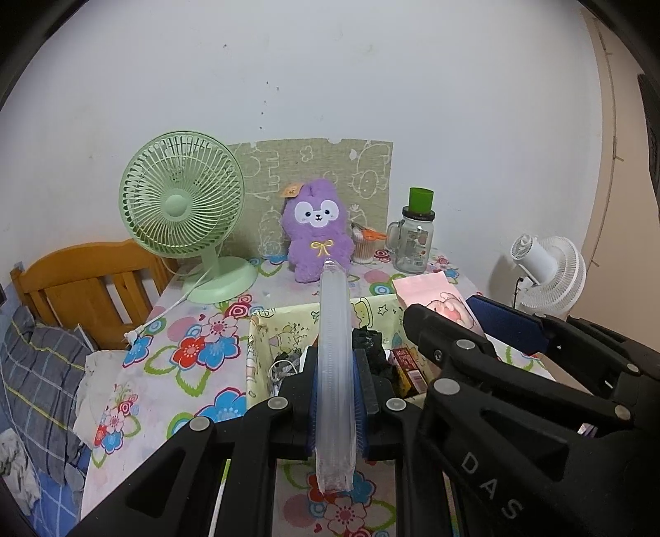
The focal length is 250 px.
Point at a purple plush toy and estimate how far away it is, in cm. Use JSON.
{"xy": [316, 231], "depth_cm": 49.6}
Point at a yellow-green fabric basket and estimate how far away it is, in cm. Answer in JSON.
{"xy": [256, 331], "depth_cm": 26.8}
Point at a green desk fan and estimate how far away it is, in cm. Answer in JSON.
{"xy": [182, 207], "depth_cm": 31.3}
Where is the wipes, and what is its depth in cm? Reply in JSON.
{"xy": [429, 293], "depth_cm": 13.8}
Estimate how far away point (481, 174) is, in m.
0.587
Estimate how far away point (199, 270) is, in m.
0.518
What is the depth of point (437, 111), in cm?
48.1
